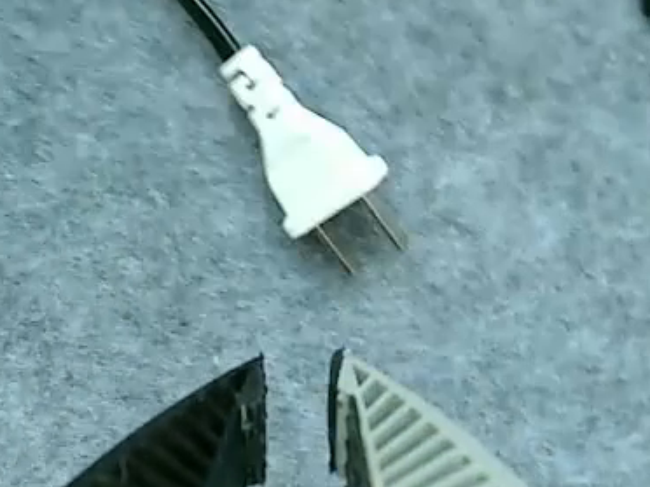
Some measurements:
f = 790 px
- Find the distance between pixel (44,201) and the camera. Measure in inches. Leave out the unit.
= 7.3
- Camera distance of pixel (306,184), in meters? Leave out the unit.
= 0.161
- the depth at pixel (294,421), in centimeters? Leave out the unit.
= 19.2
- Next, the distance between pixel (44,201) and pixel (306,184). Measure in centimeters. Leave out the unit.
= 6.7
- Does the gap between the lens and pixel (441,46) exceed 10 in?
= nope
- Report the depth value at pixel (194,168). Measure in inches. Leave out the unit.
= 7.0
